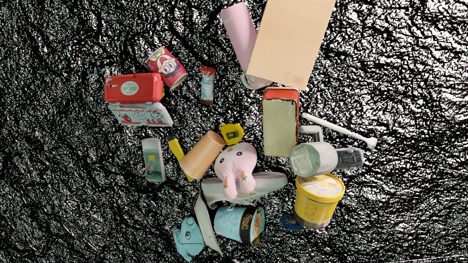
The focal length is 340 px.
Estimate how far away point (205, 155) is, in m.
0.88
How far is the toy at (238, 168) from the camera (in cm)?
86.2
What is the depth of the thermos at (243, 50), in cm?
80.7
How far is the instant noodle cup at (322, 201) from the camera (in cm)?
84.9
